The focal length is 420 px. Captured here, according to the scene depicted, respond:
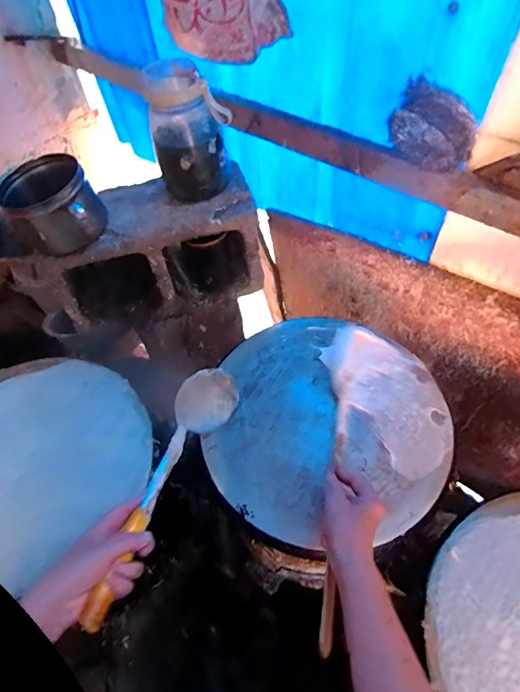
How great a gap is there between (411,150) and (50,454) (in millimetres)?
674

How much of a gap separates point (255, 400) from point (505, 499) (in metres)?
0.373

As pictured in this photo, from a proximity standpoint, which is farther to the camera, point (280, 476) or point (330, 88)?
point (330, 88)

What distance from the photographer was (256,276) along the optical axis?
32.31 inches

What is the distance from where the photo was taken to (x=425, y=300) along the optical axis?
0.813 metres

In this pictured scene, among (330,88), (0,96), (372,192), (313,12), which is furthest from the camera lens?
(0,96)

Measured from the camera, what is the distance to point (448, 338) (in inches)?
33.20

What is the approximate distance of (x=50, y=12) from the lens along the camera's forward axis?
0.962 metres

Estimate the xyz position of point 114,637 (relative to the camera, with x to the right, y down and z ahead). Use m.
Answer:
(-0.413, 0.826, 1.182)

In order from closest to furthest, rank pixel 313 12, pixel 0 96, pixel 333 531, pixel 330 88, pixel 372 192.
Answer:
pixel 333 531 → pixel 313 12 → pixel 330 88 → pixel 372 192 → pixel 0 96

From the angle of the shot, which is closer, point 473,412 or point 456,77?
point 456,77

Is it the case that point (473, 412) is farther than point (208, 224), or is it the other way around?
point (473, 412)

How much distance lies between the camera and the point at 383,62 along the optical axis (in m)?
0.587

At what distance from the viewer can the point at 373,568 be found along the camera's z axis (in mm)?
442

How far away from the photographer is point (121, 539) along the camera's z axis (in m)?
0.468

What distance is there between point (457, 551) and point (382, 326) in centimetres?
52.1

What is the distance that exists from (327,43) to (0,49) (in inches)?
28.64

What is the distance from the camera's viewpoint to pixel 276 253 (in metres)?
1.071

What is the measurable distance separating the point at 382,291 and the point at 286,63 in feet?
1.479

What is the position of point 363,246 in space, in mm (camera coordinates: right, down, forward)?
(206, -198, 830)

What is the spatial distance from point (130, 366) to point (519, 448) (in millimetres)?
914

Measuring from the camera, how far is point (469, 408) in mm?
955

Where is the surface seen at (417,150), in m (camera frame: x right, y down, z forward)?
(0.215, -0.267, 0.567)
